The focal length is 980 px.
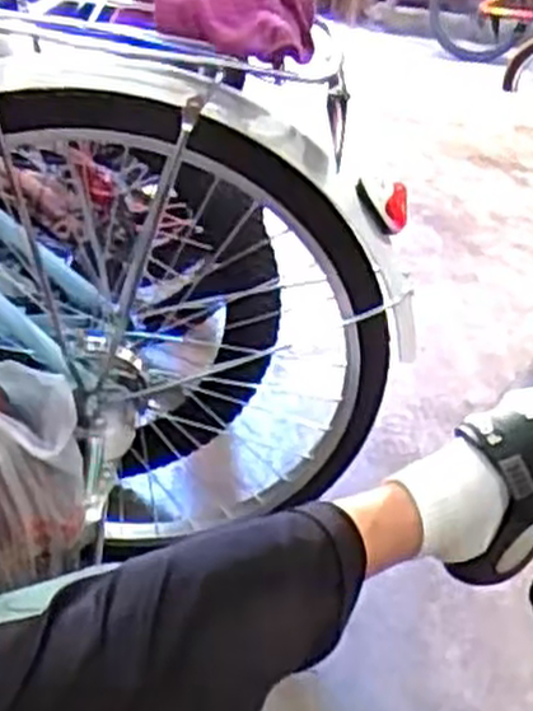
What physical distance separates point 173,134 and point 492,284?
3.747ft

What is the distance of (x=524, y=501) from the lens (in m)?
0.88

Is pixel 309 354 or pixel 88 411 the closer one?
pixel 88 411

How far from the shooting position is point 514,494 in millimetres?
877

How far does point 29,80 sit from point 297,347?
0.76 meters

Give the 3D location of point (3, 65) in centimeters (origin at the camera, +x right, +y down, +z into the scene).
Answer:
(-22.2, -24.5, 81.7)

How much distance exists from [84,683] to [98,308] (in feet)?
1.53

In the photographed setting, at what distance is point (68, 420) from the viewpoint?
2.813 ft

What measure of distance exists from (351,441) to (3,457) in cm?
39.0

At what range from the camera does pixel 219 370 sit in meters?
1.00

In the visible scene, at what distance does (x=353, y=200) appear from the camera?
2.892ft

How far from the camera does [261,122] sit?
0.82 meters

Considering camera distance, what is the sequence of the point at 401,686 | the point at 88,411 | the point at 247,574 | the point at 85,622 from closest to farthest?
the point at 85,622 → the point at 247,574 → the point at 88,411 → the point at 401,686

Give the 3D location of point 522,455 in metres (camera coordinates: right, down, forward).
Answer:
(0.222, 0.087, 0.863)

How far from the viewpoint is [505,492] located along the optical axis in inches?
34.52

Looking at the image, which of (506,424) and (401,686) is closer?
(506,424)

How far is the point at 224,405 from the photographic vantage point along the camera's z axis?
3.459 ft

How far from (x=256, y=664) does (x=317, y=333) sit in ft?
2.70

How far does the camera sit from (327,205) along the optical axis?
0.89 meters

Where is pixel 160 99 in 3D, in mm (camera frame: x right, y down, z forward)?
(-89, -215, 815)

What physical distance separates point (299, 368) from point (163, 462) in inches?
14.71

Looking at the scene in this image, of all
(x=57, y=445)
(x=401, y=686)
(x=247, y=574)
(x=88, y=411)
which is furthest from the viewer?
(x=401, y=686)
